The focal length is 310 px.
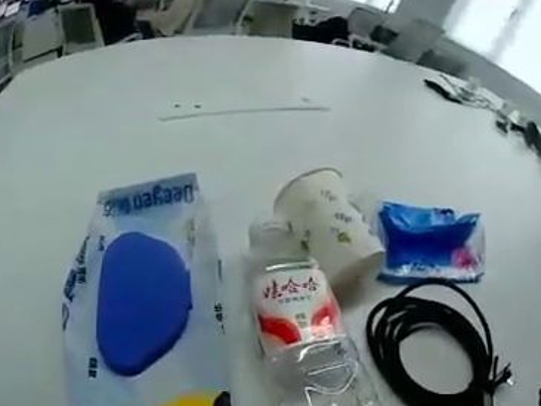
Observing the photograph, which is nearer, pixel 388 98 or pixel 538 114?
pixel 388 98

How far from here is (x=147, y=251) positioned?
0.233 metres

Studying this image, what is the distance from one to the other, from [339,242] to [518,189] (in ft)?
1.704

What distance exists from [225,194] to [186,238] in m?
0.083

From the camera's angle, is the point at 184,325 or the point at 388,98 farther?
the point at 388,98

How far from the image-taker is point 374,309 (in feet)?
0.752

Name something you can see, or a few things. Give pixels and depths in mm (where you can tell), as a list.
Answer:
- blue bag (141,300): 202 mm
- white table (34,135)

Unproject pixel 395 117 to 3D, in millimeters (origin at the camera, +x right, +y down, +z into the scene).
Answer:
(243, -184, 593)

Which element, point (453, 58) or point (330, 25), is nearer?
point (453, 58)

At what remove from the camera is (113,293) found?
0.668 feet

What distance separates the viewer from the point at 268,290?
0.583 ft

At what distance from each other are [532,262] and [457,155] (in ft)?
0.881

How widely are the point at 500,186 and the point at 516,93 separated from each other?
202.4cm

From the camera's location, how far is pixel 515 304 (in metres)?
0.251

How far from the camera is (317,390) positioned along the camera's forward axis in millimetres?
150

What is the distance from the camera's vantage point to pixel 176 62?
0.644 m

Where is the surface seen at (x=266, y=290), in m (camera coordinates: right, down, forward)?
(-0.003, 0.050, 0.178)

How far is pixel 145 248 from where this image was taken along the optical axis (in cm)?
23.5
